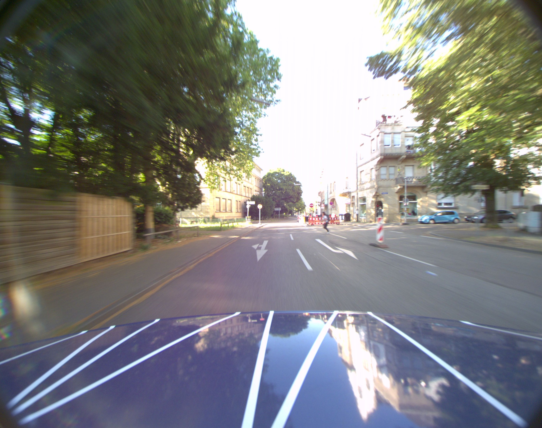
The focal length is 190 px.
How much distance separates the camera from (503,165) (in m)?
14.5

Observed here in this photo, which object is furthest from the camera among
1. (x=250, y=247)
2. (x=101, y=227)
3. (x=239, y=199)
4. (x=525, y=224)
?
(x=239, y=199)

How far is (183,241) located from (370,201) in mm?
24104

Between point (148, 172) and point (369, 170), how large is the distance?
2625 centimetres

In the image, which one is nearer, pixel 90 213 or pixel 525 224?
pixel 90 213

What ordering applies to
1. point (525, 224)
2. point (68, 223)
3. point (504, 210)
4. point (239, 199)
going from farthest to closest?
1. point (239, 199)
2. point (504, 210)
3. point (525, 224)
4. point (68, 223)

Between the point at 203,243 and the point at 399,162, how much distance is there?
25.4 metres

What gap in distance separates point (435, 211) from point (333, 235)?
1863 centimetres

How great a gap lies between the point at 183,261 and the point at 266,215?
40297 millimetres

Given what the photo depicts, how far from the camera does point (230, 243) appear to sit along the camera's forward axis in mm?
10767

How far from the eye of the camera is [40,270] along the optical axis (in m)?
4.05

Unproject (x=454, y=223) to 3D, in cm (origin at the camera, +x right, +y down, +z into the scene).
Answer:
(1990, 79, 2075)

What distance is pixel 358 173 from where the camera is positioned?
96.0 feet

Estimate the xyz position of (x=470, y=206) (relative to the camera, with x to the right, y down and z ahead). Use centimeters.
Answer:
(2456, -124, 2358)

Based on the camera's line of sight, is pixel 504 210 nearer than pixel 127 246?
No

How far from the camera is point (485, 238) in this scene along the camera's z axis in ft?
35.0

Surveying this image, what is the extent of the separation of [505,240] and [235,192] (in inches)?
1496

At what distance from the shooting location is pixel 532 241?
9.32 metres

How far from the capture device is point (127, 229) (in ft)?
21.2

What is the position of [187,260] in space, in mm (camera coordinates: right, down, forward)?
(-3019, 1567, 6762)

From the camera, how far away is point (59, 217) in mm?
4359

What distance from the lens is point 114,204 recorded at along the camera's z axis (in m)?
5.88

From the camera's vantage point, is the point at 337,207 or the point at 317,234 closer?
the point at 317,234
